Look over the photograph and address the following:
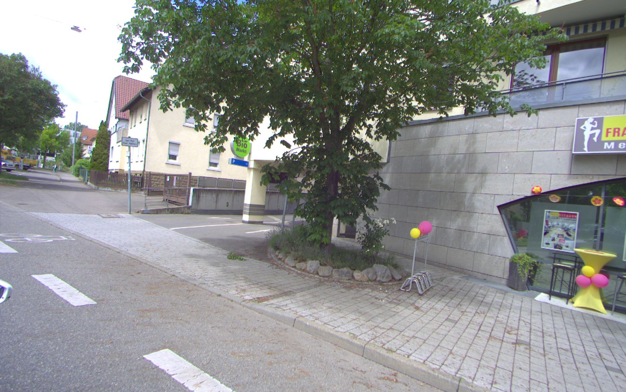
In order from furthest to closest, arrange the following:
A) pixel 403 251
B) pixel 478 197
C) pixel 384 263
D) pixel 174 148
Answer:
1. pixel 174 148
2. pixel 403 251
3. pixel 478 197
4. pixel 384 263

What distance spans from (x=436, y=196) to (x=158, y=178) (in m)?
21.9

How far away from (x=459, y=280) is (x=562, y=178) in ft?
10.5

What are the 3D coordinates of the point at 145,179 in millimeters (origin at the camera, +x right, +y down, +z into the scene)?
(-12721, -1843, 24249)

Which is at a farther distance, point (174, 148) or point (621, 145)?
point (174, 148)

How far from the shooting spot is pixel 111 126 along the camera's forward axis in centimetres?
4221

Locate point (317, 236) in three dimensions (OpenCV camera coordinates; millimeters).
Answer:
(64, 677, 7192)

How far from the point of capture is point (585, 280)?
256 inches

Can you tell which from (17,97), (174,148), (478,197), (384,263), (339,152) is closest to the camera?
(339,152)

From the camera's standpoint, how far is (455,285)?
729cm

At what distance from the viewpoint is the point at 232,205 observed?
1929 centimetres

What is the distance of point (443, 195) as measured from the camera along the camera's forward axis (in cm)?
934

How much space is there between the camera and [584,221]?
712cm

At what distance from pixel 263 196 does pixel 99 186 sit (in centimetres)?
1568

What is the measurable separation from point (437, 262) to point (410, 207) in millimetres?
1832

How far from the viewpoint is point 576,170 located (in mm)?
7118

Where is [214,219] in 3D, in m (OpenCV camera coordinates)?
(-4.71, 0.67, 15.13)

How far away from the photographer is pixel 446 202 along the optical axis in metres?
9.26

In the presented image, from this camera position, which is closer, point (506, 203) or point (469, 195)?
point (506, 203)

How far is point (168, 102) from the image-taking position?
5.48 m

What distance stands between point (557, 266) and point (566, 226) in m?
0.93

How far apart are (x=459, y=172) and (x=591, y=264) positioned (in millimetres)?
3546

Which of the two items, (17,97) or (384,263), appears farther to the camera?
(17,97)
